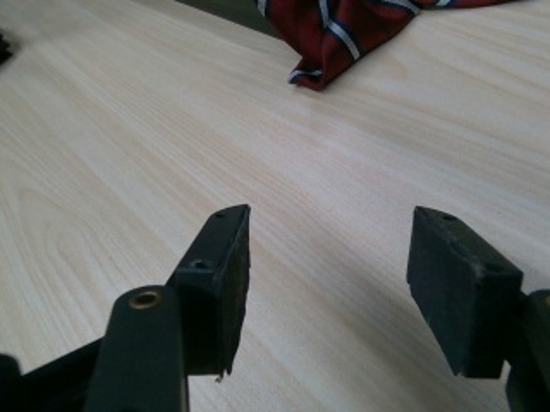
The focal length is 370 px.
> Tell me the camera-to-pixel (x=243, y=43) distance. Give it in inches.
8.7 inches
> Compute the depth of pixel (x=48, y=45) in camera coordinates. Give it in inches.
11.5 inches
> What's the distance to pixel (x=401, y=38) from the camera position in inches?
7.2 inches
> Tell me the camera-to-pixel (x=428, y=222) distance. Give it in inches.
3.4 inches
